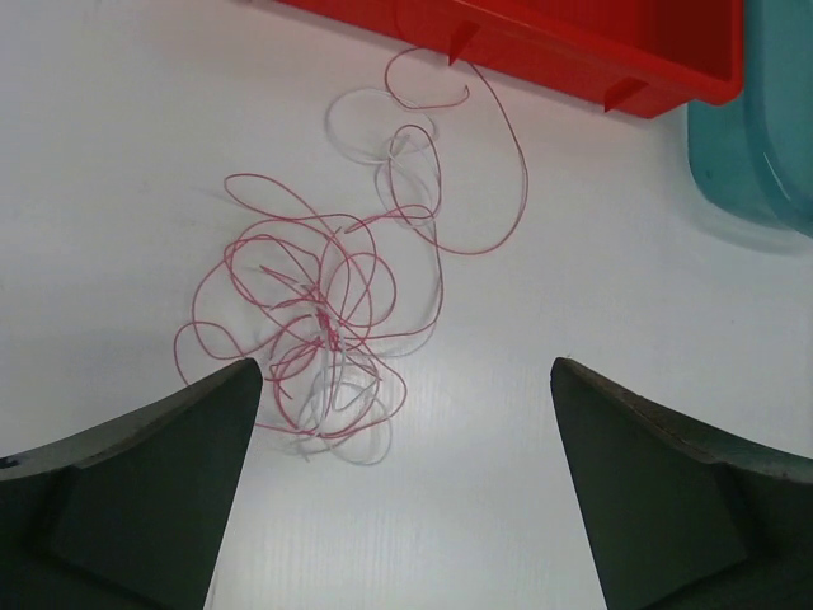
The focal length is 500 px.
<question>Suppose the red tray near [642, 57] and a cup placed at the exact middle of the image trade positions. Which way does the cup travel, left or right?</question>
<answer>Right</answer>
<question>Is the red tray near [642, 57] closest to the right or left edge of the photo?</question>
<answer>Right</answer>
